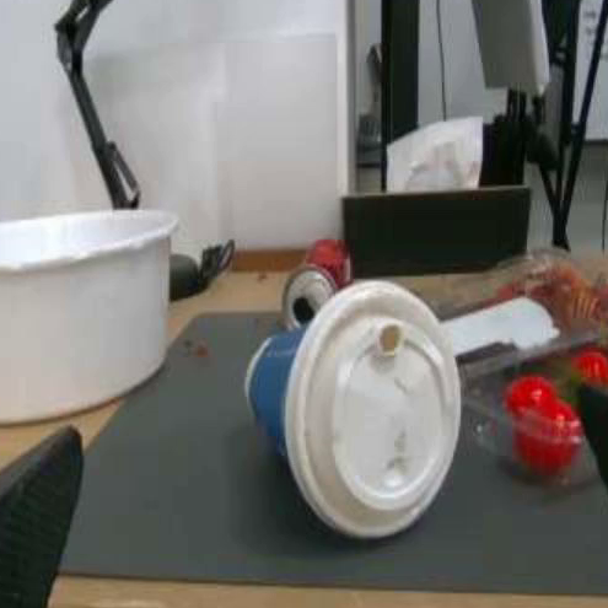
Q: Exceeds 8 inches in width: the cup?
A: no
